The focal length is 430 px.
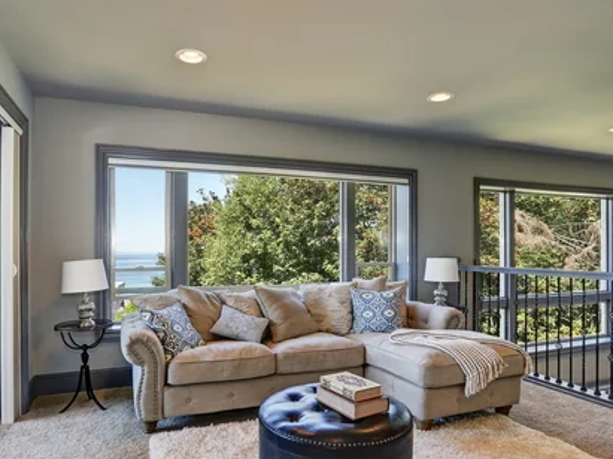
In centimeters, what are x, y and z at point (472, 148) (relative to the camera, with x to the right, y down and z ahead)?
(192, -95, 527)

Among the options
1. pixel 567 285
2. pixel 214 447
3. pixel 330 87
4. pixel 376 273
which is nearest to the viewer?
pixel 214 447

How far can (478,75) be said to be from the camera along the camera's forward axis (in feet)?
10.4

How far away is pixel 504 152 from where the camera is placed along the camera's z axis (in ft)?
18.0

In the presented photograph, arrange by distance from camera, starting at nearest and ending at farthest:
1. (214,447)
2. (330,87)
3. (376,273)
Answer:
1. (214,447)
2. (330,87)
3. (376,273)

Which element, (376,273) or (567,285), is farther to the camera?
(567,285)

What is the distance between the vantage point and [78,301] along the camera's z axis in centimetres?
336

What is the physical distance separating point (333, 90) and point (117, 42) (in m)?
1.60

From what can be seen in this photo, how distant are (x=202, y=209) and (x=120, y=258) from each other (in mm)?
909

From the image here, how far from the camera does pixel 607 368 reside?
556 cm

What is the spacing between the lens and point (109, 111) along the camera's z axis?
3.55m

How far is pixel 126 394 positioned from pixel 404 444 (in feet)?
7.93

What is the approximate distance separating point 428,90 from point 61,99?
2.93m

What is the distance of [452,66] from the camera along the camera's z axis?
9.86 feet

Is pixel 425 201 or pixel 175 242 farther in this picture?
pixel 425 201

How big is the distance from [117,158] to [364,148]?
2486mm

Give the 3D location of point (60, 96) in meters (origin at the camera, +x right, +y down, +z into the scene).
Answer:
(-1.98, -1.07, 3.35)

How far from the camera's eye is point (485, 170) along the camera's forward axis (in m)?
5.35

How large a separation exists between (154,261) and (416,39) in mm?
2756

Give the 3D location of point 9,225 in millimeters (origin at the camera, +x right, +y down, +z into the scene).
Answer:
(-1959, -25, 2686)

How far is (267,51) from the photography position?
106 inches

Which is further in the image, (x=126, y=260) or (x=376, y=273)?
(x=376, y=273)

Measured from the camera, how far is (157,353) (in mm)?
2583
